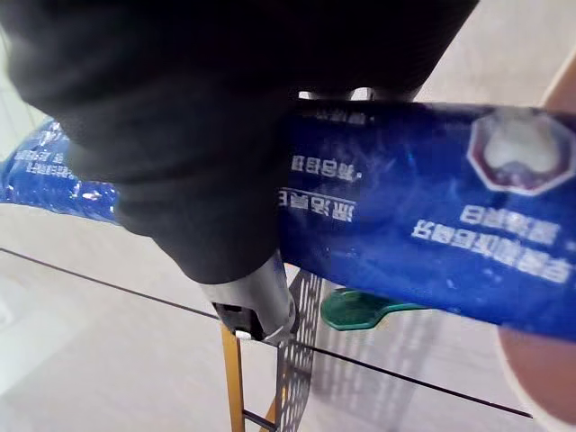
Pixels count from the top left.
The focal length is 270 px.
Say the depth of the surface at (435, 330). 0.294 m
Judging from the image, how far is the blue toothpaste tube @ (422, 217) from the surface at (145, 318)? 0.512 m
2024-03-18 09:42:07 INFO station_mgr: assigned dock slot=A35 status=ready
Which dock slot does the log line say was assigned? Slot A35.
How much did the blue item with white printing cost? Can't tell from the photo.
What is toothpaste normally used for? It is used with a brush to clean teeth.
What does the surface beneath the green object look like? Pale, light-coloured, with thin dark lines.
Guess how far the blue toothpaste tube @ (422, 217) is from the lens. 0.066 m
